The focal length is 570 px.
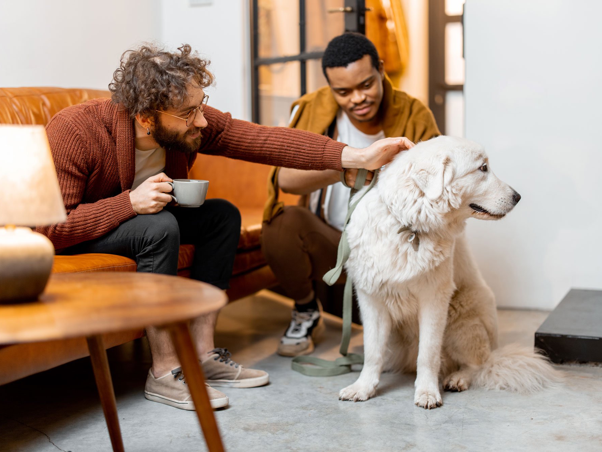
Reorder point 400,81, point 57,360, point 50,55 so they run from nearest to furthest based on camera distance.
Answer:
point 57,360 < point 50,55 < point 400,81

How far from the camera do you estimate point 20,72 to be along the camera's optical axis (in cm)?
280

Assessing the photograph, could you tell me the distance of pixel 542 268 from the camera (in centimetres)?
301

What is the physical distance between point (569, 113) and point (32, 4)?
9.02ft

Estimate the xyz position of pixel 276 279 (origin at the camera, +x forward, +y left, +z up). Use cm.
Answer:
(287, 12, -27)

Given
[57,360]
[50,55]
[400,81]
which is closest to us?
[57,360]

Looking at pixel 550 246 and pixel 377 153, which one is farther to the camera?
pixel 550 246

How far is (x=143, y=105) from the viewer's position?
1760 mm

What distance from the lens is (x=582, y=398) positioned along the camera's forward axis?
1.86 meters

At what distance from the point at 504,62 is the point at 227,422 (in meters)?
2.31

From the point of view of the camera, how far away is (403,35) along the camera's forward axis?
15.7 feet

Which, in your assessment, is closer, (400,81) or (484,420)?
(484,420)

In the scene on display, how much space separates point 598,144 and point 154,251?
2246mm

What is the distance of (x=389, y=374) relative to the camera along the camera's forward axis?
7.06 feet

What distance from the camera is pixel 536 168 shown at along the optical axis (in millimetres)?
2962

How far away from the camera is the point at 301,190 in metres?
2.41

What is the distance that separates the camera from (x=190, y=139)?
6.16ft

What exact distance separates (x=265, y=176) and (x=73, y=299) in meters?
2.26

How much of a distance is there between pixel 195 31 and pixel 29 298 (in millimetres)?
3342

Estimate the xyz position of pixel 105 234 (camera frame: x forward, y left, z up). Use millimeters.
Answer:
(1835, 627, -28)

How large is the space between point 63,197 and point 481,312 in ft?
4.68

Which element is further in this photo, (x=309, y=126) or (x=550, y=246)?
(x=550, y=246)

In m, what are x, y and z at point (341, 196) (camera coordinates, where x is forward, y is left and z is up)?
(2.50, -0.18, 0.13)
